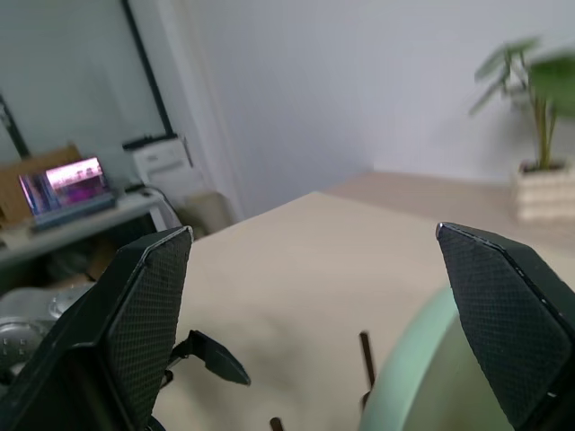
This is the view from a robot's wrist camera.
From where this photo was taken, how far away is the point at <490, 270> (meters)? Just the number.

0.077

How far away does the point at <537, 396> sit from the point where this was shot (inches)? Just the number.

2.5

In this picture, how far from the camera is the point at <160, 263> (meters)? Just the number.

0.078

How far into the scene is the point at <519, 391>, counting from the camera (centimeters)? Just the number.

6.8

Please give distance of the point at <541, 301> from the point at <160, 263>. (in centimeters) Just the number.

7.4

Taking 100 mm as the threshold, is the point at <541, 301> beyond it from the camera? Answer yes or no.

No

